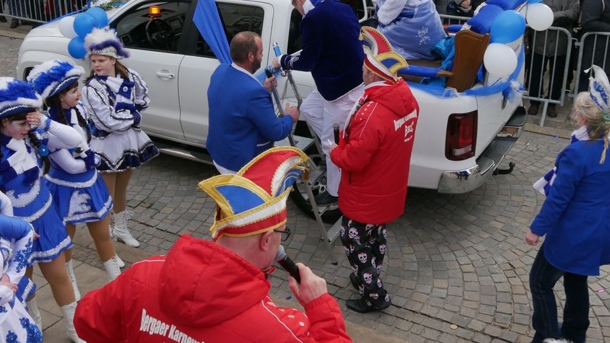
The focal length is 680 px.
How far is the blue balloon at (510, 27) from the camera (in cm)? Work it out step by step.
Edge pixels: (490, 28), (525, 28)
True size ≈ 28.5 cm
Size in pixels = 525 - 490 = 35 px
Depth = focal length × true size / size in pixels = 680 × 28.5 / 35 = 553.7 cm
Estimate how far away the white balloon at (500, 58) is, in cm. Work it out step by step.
Edge pixels: (500, 43), (500, 78)
True size ≈ 27.3 cm
Size in pixels = 78 - 43 = 35 px
Depth = focal length × true size / size in pixels = 680 × 27.3 / 35 = 530.4 cm
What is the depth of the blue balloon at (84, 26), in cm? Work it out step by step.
Edge pixels: (83, 12), (82, 37)
True size ≈ 21.1 cm
Size in pixels = √((83 - 82)² + (37 - 12)²) = 25 px
Depth = focal length × true size / size in pixels = 680 × 21.1 / 25 = 573.9 cm
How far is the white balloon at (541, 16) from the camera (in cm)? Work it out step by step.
Edge pixels: (525, 17), (554, 17)
True size ≈ 26.6 cm
Size in pixels = 554 - 525 = 29 px
Depth = focal length × true size / size in pixels = 680 × 26.6 / 29 = 623.7 cm
